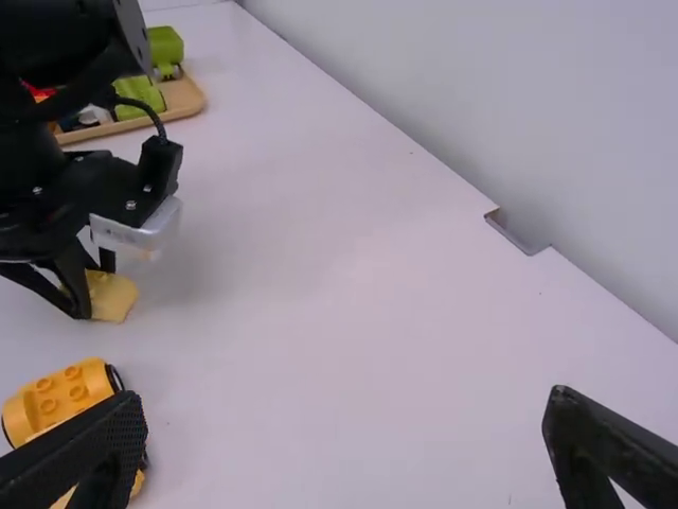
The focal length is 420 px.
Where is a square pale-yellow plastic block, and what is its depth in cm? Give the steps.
Pixel: (113, 294)
Edge pixels: (106, 320), (113, 275)
Apparent size = sqrt((113 - 106)^2 + (320 - 275)^2) = 46 px
Physical size ≈ 3.4 cm
Distance from the camera = focal length * physical size / apparent size = 420 * 3.4 / 46 = 31.0 cm
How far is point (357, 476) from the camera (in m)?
0.254
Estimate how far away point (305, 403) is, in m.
0.283
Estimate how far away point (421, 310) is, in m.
0.343
